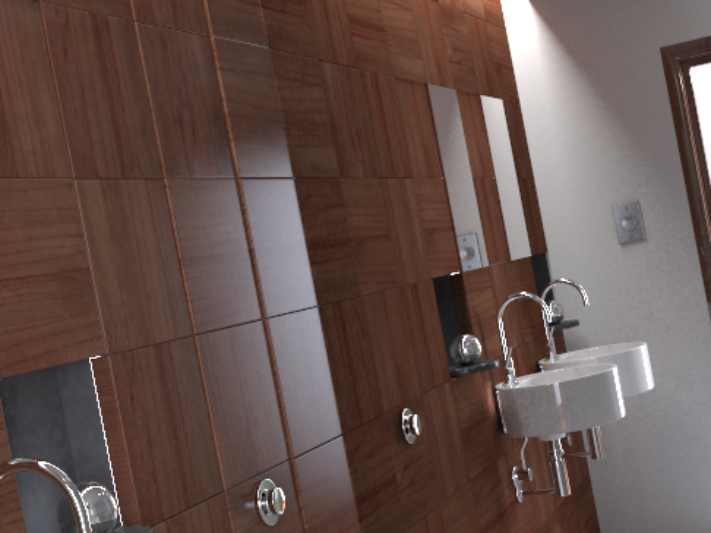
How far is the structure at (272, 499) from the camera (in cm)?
273.6
